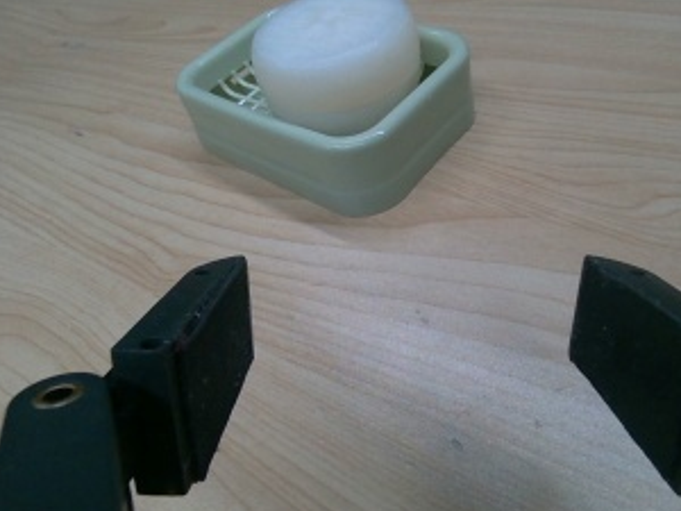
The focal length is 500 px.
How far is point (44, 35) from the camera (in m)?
0.383
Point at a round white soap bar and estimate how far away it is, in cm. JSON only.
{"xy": [337, 62], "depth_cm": 17.5}
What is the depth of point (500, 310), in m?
0.159
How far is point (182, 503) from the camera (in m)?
0.140
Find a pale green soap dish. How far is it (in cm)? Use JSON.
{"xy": [352, 173], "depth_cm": 17.9}
